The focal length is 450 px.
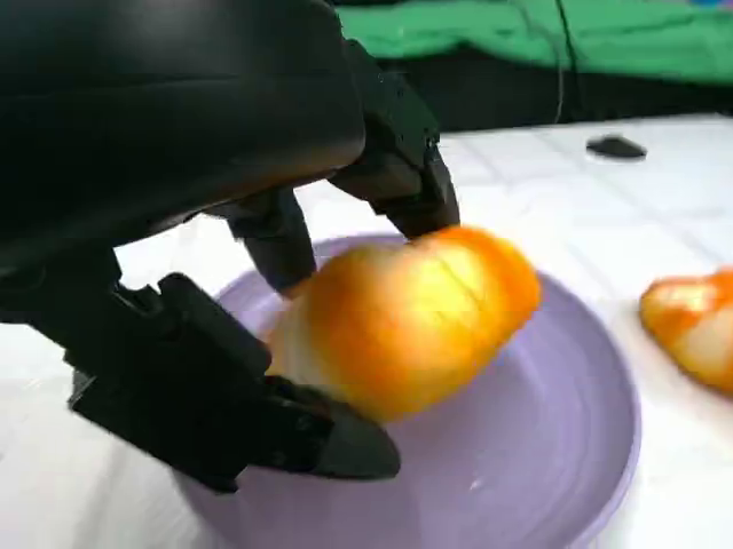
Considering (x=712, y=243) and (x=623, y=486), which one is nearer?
(x=623, y=486)

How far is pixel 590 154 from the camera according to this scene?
17.47 inches

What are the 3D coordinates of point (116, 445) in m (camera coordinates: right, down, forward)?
(-0.111, 0.074, 0.194)

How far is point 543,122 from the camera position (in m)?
0.502

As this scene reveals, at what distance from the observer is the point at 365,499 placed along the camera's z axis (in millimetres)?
171

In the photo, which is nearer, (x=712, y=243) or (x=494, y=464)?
(x=494, y=464)

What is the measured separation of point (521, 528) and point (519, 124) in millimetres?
442

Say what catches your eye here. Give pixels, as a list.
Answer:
- bread (402, 327)

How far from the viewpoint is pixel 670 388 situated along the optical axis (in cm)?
21.3

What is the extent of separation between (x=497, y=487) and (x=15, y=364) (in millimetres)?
245

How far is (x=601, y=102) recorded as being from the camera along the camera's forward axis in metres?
0.501

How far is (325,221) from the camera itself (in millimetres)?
347

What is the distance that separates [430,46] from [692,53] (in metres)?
0.296

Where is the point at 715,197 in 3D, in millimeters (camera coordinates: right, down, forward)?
(283, -66, 368)

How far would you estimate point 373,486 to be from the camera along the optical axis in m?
0.175

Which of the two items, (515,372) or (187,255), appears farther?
(187,255)

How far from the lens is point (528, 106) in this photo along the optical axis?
490 millimetres

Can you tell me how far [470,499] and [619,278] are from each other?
18.5 cm
